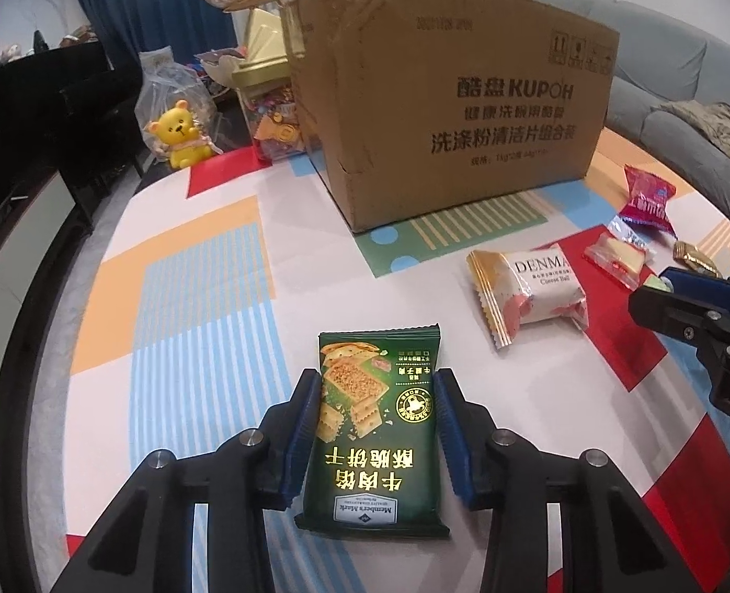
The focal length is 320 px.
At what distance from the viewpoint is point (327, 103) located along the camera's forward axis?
0.148m

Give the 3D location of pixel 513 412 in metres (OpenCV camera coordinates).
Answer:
(0.063, 0.050, 0.121)

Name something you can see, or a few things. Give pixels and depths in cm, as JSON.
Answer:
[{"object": "patterned table", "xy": [182, 307], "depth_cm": 18.2}, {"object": "cardboard box", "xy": [448, 113], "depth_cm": 15.4}, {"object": "green cracker packet", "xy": [375, 427], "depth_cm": 10.8}]

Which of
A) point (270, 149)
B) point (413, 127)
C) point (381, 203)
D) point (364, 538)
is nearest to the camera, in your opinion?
point (364, 538)

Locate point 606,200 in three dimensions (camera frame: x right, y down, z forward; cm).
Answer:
(21.2, -8.5, 21.5)

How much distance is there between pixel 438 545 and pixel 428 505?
2.2 centimetres

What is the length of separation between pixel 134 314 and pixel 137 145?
2087 mm

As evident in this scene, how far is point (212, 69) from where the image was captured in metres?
0.338

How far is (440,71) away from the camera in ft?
0.437

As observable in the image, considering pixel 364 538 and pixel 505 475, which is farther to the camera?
pixel 364 538

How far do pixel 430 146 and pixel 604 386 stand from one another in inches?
6.28

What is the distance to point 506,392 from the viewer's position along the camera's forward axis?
0.127 m

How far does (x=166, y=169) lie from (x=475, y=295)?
0.410 metres

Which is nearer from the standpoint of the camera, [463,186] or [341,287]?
[341,287]

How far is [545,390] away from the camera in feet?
0.408

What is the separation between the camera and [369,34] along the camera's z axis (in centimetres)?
11.0

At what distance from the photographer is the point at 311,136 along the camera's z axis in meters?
0.220

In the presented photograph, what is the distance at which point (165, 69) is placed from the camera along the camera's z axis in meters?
0.332
